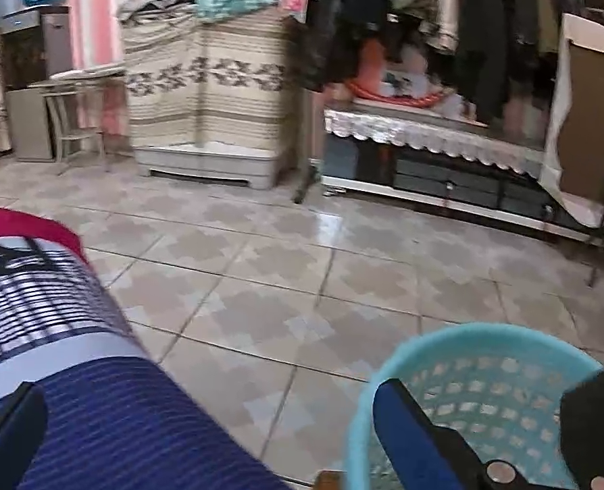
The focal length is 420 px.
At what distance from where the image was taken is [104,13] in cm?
209.7

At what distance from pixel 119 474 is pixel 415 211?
1867 millimetres

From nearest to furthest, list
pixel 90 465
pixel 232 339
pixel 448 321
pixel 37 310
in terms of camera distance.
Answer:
pixel 90 465 → pixel 37 310 → pixel 232 339 → pixel 448 321

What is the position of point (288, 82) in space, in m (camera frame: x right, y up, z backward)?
(-0.034, 0.740, -1.807)

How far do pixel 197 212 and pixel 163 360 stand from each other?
868 mm

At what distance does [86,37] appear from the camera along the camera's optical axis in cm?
218.1

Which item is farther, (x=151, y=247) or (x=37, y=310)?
(x=151, y=247)

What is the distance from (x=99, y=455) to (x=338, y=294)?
1.09m

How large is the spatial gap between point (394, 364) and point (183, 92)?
1.77 m

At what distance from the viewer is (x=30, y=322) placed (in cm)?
22.5

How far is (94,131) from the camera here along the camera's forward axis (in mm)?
2157

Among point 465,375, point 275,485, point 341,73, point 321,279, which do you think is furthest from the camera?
point 341,73

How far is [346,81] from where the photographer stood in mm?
1947

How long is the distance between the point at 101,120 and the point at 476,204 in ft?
6.89

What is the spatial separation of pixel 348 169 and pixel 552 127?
0.95 meters

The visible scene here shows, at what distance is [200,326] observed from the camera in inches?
40.78

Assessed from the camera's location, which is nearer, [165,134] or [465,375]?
[465,375]

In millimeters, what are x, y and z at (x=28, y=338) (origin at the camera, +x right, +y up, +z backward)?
(-166, -57, -212)

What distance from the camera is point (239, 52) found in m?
1.66

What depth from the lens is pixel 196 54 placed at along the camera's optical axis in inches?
65.74

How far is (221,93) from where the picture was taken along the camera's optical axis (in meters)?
1.75

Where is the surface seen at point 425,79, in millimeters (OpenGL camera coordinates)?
(660, 833, -1955)

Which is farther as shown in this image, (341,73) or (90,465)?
(341,73)
